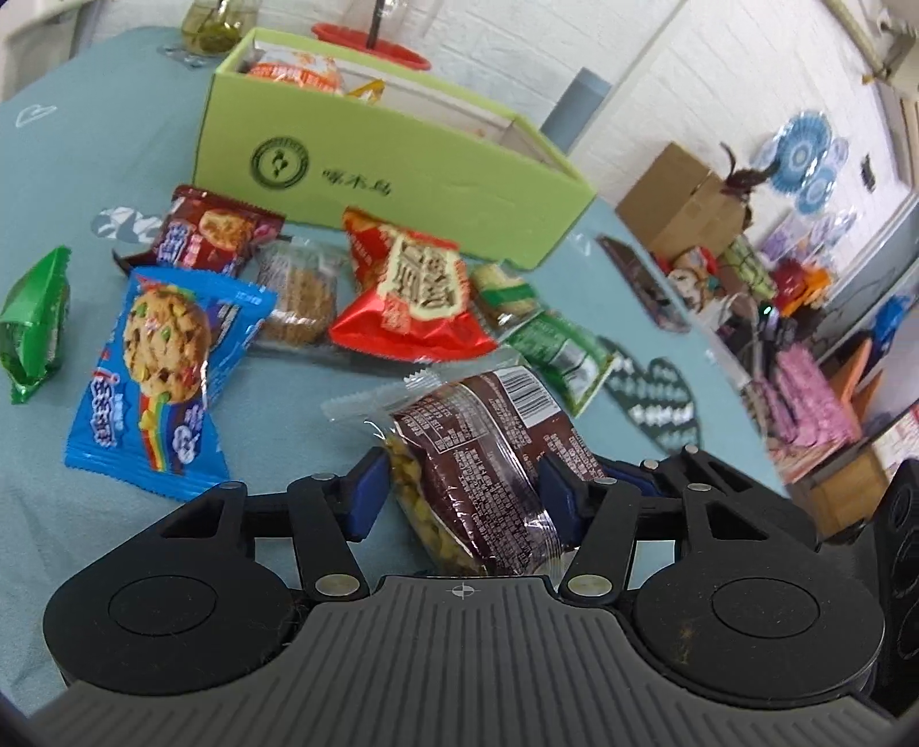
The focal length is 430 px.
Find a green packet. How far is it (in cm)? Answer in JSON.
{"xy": [566, 354], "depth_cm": 26.6}
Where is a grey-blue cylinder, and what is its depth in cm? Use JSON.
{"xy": [589, 89], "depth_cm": 55.7}
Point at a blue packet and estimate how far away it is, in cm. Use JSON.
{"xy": [142, 426], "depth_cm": 11.9}
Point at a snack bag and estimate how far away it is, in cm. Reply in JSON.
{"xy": [409, 312], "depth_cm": 20.7}
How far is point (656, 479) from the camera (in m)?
0.18
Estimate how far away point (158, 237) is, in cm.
16.1
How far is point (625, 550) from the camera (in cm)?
7.0
